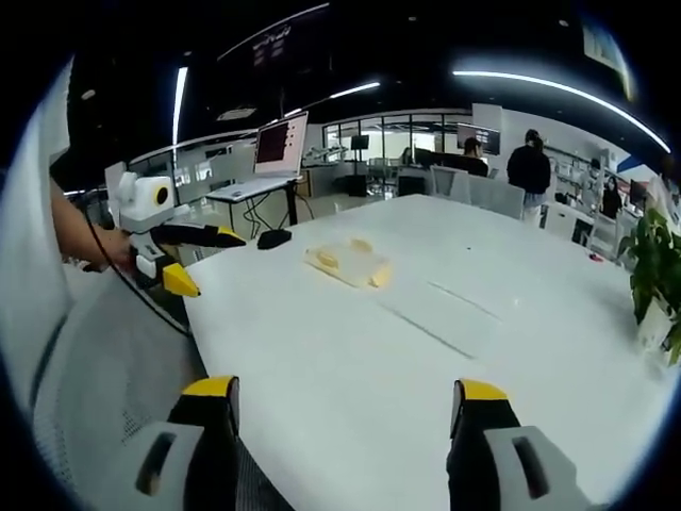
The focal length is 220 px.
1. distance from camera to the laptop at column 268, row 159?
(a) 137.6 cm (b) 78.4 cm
b
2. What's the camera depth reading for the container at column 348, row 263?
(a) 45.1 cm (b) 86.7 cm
a
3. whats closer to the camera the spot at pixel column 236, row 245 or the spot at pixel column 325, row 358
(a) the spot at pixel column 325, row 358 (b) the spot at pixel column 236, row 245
a
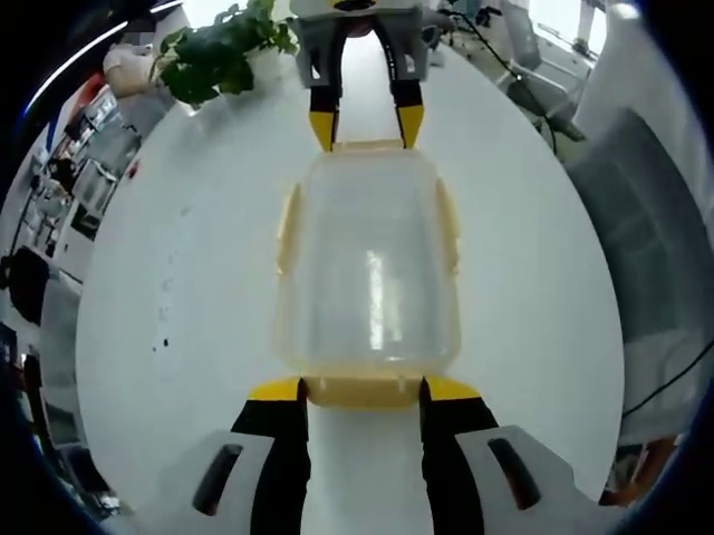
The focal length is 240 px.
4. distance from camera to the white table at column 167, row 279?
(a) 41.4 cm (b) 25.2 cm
b
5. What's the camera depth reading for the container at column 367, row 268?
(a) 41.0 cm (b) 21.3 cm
b
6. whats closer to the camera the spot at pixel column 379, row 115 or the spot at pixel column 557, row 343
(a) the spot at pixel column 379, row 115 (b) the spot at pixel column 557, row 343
b
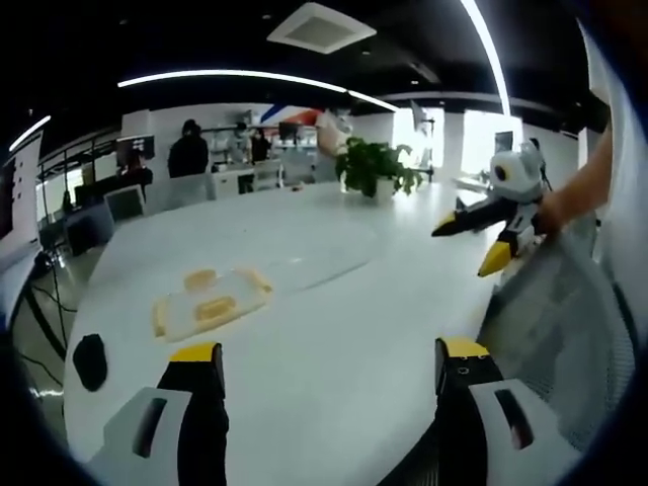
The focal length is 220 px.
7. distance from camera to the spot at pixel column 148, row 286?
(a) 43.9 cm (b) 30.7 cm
b
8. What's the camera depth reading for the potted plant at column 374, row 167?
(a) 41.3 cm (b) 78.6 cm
b
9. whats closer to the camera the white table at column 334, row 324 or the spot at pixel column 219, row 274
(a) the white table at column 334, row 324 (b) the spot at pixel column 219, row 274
a
